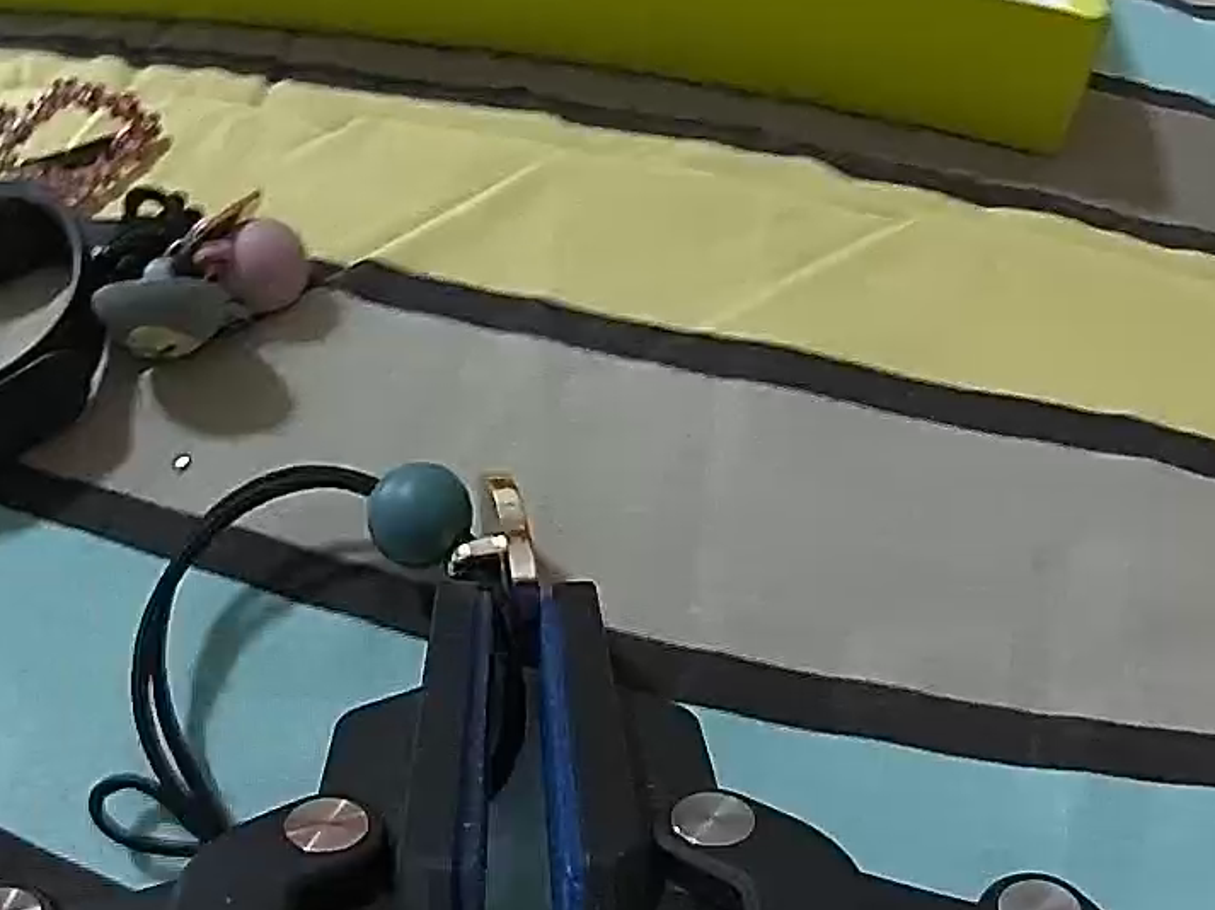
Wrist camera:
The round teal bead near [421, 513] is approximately 1.3 cm in width.
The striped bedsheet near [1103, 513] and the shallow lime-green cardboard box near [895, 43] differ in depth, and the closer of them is the striped bedsheet.
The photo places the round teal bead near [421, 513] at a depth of 12.7 cm.
